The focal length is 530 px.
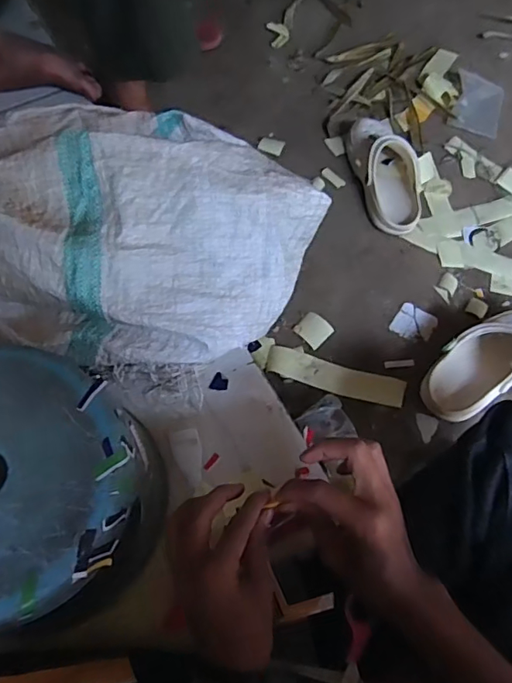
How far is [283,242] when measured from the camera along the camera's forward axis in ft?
2.039

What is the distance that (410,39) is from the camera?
45.90 inches

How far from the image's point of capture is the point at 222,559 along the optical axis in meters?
0.405

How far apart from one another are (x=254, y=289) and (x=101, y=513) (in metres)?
0.292

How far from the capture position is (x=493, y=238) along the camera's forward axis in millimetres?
911

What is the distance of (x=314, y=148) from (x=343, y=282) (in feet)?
0.967

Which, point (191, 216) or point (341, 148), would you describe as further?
point (341, 148)

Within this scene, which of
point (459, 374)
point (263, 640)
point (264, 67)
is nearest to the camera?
point (263, 640)

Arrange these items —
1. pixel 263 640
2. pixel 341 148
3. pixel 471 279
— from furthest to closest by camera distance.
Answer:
pixel 341 148
pixel 471 279
pixel 263 640

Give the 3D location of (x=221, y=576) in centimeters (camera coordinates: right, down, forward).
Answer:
(-2.6, 18.3, 39.9)

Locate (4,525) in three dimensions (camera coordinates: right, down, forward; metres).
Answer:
(-0.195, 0.144, 0.409)

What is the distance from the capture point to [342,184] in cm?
92.4

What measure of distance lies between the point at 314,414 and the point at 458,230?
472 mm

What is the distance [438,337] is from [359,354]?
127mm

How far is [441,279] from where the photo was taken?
0.851m

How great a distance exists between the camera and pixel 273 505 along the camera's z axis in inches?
17.18

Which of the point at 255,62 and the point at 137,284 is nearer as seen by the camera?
the point at 137,284

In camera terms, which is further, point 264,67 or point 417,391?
point 264,67

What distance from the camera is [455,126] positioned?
101.7cm

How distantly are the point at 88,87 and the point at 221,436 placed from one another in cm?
54.9

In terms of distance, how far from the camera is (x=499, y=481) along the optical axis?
0.459 meters

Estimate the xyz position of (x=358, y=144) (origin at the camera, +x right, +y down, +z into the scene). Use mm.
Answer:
(178, -336, 927)

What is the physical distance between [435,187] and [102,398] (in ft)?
2.453
